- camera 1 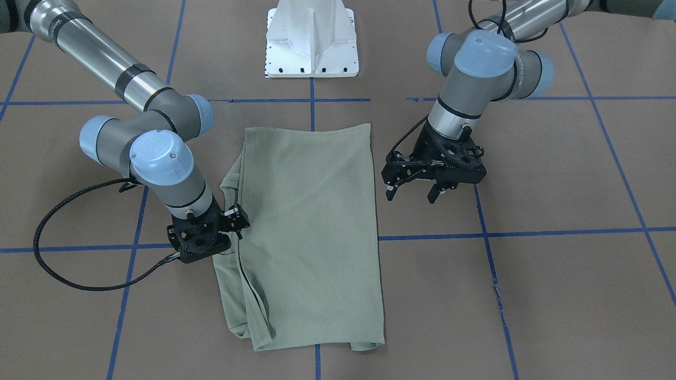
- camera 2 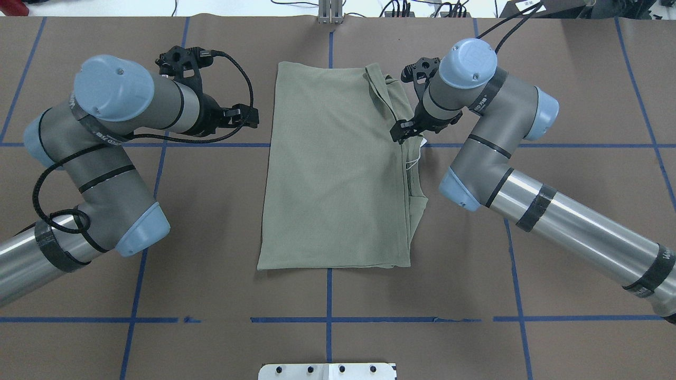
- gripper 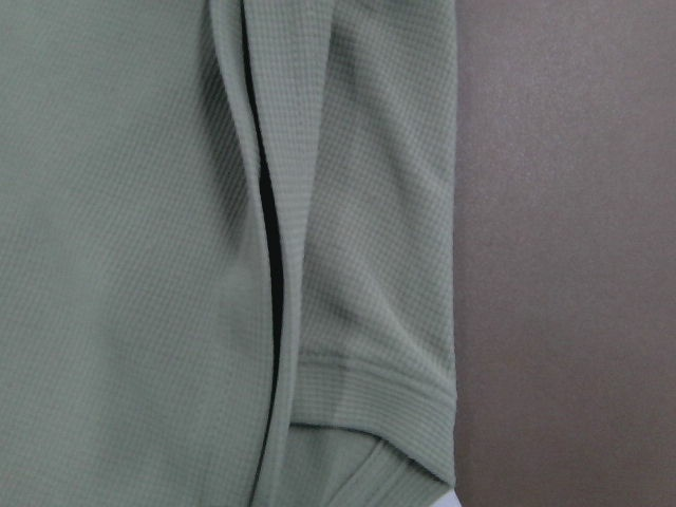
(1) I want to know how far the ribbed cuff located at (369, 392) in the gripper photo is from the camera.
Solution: 16.8 cm
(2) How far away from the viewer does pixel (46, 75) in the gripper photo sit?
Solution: 18.5 cm
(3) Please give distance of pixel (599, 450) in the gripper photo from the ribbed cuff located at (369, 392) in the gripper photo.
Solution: 8.1 cm
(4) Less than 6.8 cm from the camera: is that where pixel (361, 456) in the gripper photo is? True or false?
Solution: false
